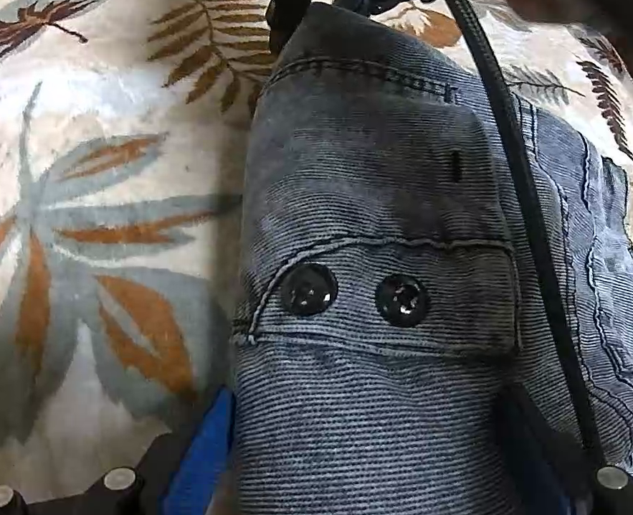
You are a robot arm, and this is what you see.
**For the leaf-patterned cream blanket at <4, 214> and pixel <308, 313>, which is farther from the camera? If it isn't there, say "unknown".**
It would be the leaf-patterned cream blanket at <4, 214>.

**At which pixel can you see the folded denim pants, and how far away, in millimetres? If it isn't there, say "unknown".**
<378, 301>, 115 mm

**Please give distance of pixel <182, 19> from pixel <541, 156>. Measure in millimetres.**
Estimated: 235 mm.

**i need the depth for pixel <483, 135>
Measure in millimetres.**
The camera is 153 mm from pixel <483, 135>.

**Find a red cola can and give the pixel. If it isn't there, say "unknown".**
unknown

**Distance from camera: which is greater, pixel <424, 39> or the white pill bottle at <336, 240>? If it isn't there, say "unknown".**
unknown

